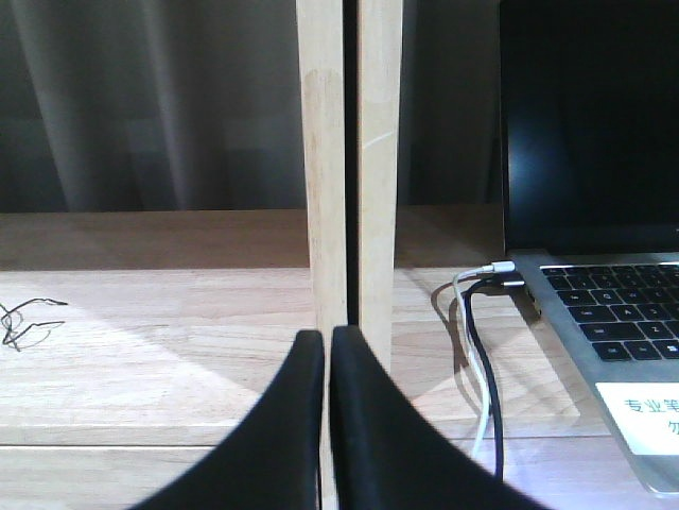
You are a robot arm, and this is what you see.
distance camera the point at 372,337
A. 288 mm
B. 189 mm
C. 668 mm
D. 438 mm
A
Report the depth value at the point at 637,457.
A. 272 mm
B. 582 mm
A
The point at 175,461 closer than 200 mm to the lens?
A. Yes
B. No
B
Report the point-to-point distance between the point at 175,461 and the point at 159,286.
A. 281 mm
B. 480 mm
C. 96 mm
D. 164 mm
D
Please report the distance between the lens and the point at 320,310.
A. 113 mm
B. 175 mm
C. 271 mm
C
